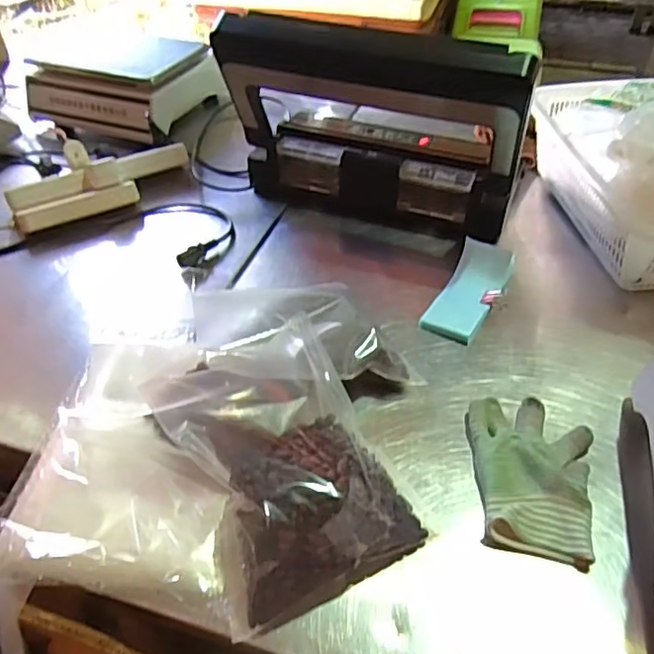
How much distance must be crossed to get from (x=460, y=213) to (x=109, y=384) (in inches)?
19.89

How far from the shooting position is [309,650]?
1.407 feet

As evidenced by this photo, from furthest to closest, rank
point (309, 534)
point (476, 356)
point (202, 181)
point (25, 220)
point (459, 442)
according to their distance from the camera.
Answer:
point (202, 181), point (25, 220), point (476, 356), point (459, 442), point (309, 534)

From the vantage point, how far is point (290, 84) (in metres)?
0.83

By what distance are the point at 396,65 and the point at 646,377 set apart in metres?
0.45

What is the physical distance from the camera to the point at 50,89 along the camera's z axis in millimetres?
1039

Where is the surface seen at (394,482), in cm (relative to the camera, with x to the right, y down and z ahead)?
(5.9, 13.7, 50.2)

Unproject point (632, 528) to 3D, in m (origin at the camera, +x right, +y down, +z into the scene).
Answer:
(0.265, 0.175, 0.491)

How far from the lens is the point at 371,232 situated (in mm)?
900

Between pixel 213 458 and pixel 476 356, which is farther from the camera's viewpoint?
pixel 476 356

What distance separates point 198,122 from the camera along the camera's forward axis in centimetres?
106.5

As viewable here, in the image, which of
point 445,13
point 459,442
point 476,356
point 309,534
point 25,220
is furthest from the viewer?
point 445,13

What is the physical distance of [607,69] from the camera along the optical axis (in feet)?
7.70

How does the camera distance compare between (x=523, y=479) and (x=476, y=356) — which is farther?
(x=476, y=356)

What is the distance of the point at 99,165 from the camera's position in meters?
0.85

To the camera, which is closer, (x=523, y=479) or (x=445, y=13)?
(x=523, y=479)

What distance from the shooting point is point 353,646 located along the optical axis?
43.1 cm

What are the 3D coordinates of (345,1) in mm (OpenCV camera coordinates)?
(62, -1058, 1965)

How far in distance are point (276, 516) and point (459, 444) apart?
0.22m

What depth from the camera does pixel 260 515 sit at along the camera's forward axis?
17.18 inches

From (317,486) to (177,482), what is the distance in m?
0.14

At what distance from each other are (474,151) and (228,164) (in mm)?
412

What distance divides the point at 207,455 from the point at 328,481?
102 millimetres
